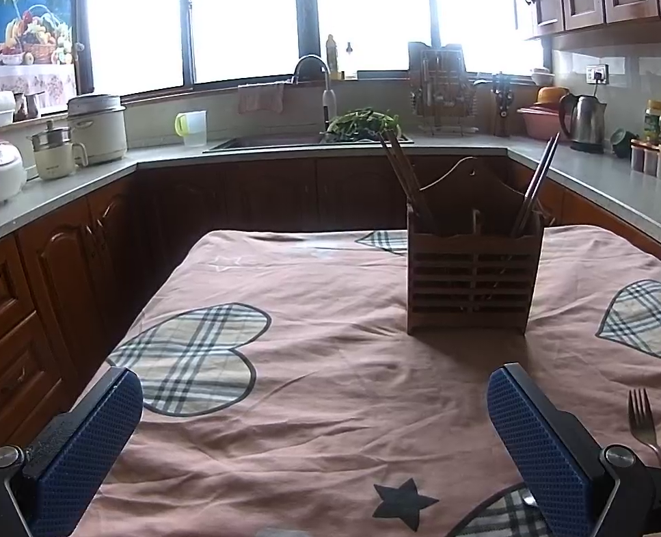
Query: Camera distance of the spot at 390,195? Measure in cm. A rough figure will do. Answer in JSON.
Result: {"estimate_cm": 151}
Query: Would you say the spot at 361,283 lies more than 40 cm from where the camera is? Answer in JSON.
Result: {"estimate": true}
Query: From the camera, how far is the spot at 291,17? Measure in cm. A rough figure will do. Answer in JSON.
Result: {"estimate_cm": 192}
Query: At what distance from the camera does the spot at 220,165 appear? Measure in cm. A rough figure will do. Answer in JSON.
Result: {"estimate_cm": 148}
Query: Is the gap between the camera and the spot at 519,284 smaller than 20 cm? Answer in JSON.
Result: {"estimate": false}
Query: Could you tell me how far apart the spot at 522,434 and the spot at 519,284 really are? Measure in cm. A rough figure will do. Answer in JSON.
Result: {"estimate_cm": 37}
